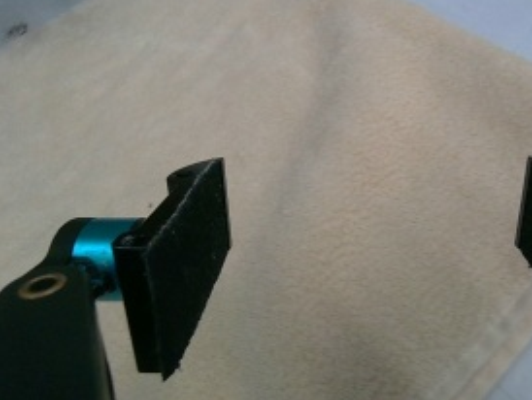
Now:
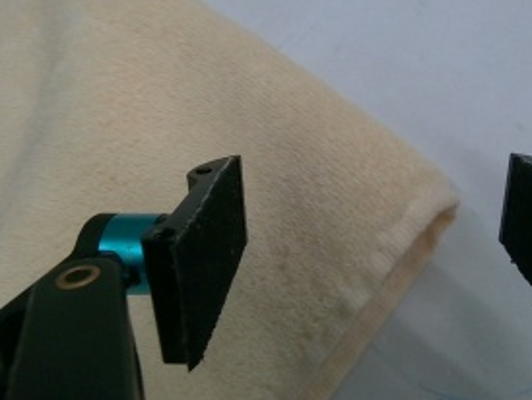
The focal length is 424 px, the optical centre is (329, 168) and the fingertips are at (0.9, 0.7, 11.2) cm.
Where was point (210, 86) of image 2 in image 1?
[463, 72]
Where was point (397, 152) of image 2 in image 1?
out of view
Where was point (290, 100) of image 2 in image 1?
out of view
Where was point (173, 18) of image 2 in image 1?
[426, 26]
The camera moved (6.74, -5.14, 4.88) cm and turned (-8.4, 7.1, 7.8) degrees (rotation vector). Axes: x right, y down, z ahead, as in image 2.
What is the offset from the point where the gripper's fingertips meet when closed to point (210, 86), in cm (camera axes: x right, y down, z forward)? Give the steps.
In image 1: (463, 72)
Lens distortion: small
Without the rotation = (463, 72) rotated by (8.4, -7.1, -7.8) degrees = (394, -6)
Shift in x = 394 - 210 = 184 px
Pixels from centre = 394 - 329 = 65 px
Depth = (focal length · move right - pixels from centre · move ahead) / shift = (424 · 6.74 - 65 · 4.88) / 184 = (2857.76 - 317.2) / 184 = 2540.56 / 184 = 13.8 cm
Right of the camera = (x - centre x) · depth / focal length = (210 - 329) · 13.8 / 424 = -3.9 cm
Down from the camera = (y - centre y) · depth / focal length = (86 - 168) · 13.8 / 424 = -2.7 cm
From the fingertips = (right, down, depth) - fingertips = (-3.9, -2.7, 13.8) - (0.9, 0.7, 11.2) = (-4.8, -3.4, 2.6) cm
Would closing now pinch that exact spot? no
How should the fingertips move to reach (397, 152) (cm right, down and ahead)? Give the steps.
In image 1: out of view, so can't triangulate
Depth by eye ≈ 11.0 cm
Right of the camera = (x - centre x) · depth / focal length = (397 - 329) · 11.0 / 424 = 1.8 cm
Down from the camera = (y - centre y) · depth / focal length = (152 - 168) · 11.0 / 424 = -0.4 cm
From the fingertips = (right, down, depth) - fingertips = (1.8, -0.4, 11.0) - (0.9, 0.7, 11.2) = (0.9, -1.1, -0.2) cm
Would closing now pinch that exact spot? maybe
